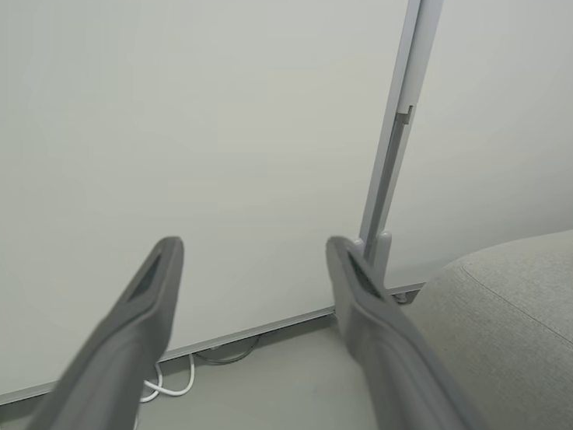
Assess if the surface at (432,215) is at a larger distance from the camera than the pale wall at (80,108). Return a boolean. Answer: True
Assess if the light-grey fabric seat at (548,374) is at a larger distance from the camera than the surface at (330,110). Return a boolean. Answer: False
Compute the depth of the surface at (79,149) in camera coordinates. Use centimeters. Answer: 46.5
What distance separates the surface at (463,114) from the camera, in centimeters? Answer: 78.0
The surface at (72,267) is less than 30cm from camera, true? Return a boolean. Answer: False
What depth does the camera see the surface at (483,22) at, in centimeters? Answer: 70.3
